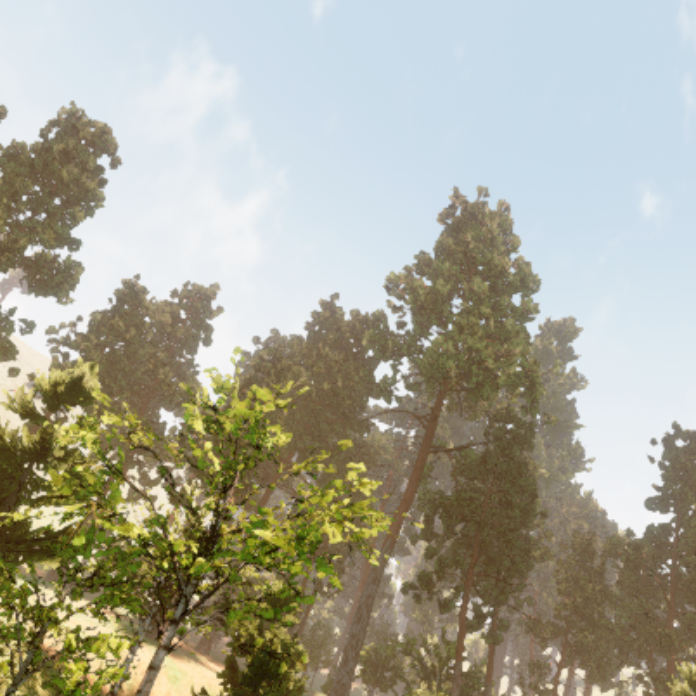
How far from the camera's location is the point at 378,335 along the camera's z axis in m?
52.4

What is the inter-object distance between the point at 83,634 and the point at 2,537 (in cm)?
1216

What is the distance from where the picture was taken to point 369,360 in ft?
200

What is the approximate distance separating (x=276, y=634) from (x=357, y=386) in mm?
32410

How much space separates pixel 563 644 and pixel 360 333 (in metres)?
37.3

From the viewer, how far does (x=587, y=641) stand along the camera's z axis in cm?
5363

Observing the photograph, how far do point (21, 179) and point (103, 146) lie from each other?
20.8ft

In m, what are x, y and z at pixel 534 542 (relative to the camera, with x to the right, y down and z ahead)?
(17.60, 18.13, 50.69)

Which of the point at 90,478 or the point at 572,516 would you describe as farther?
the point at 572,516

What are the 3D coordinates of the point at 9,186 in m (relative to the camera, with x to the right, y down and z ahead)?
(-23.60, -11.46, 40.89)

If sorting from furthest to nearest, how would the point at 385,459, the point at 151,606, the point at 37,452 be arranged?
1. the point at 385,459
2. the point at 151,606
3. the point at 37,452

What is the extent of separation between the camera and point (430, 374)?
1919 inches

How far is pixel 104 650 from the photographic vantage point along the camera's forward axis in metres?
7.69

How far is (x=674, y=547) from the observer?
178 feet

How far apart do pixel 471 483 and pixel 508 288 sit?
2035cm

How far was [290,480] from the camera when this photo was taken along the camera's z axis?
61.1m

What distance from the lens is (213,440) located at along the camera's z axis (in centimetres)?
4424

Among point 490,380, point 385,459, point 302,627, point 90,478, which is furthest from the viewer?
point 385,459

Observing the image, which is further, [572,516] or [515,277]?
[572,516]

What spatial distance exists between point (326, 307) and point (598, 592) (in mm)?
40829

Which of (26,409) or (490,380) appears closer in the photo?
(26,409)

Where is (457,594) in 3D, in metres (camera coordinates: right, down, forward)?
(8.96, 19.58, 43.73)

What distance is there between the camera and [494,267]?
57259mm
